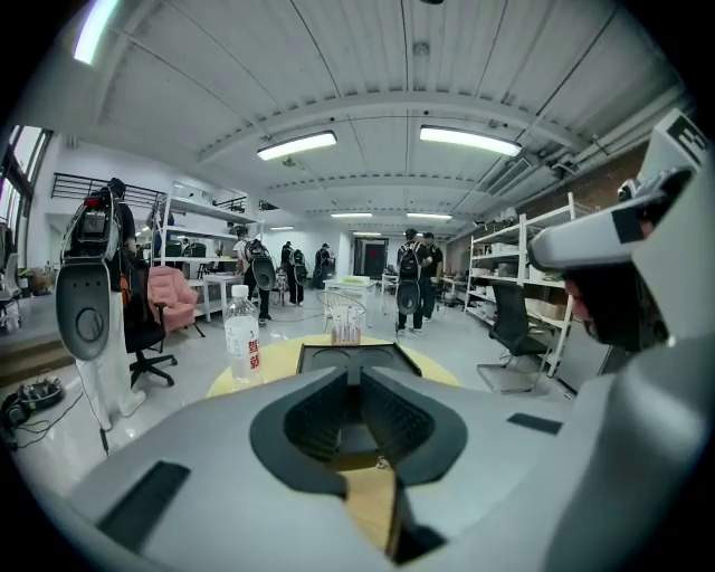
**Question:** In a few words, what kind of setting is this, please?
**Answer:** An indoor workshop or lab

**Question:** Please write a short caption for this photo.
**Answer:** Gripper's view of a busy workshop

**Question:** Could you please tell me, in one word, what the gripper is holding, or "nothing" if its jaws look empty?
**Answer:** Nothing

**Question:** At what distance from the camera does the spot near (346, 326) appear in feet? Return JSON.
**Answer:** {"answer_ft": 1.9}

